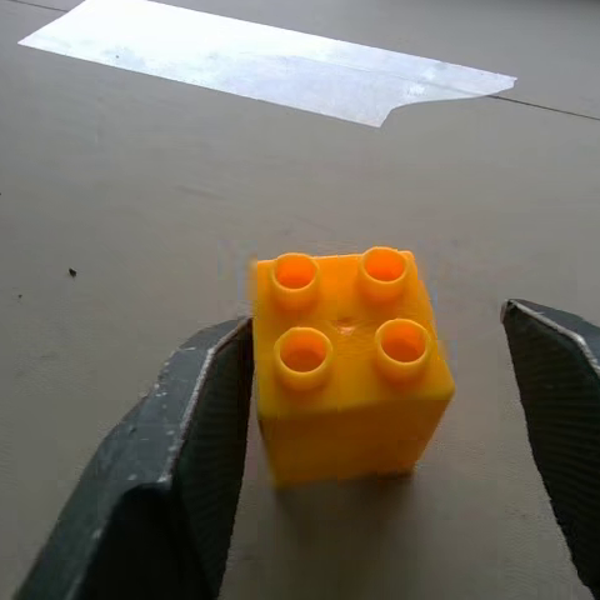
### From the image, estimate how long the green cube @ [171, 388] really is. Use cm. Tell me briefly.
I don't see a green cube.

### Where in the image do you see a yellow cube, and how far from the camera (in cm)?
[348, 363], 8.4cm

